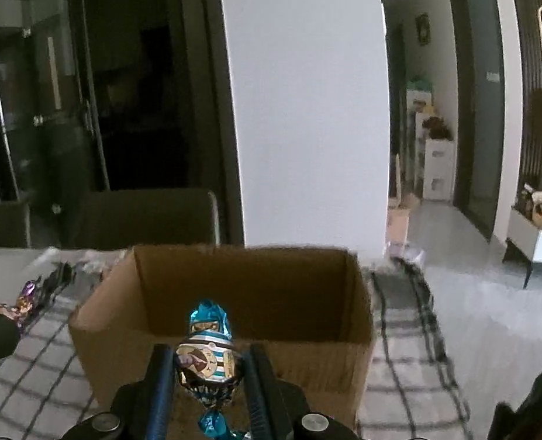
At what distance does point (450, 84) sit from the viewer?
3.07 metres

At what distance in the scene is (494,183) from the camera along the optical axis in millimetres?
2475

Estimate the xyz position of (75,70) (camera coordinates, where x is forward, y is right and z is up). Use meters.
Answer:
(1.448, -0.898, 0.750)

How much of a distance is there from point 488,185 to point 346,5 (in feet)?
7.03

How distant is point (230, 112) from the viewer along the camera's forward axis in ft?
4.42

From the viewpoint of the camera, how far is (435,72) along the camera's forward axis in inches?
133.53

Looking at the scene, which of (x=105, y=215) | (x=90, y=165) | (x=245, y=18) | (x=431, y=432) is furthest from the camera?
(x=90, y=165)

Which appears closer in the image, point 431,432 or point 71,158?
point 431,432

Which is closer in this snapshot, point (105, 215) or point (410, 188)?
point (105, 215)

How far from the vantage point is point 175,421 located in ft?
0.87

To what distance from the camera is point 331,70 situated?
49.40 inches

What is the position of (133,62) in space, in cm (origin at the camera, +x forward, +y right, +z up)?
(147.5, -60.2, 75.0)

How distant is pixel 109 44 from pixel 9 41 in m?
0.66

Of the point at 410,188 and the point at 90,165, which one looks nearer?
the point at 90,165

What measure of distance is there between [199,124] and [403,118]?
2913 millimetres

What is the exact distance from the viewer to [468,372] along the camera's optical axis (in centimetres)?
126.4

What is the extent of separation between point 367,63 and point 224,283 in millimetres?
1156

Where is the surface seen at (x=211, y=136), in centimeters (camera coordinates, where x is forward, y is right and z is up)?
(151.8, -24.8, 36.4)

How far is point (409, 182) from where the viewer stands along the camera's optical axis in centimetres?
359.4

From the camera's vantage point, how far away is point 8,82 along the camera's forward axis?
1.49 m

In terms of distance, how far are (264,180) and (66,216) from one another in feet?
3.71

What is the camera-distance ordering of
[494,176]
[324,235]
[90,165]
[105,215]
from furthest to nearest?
[494,176], [90,165], [324,235], [105,215]

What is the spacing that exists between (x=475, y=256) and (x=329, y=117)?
5.326 ft
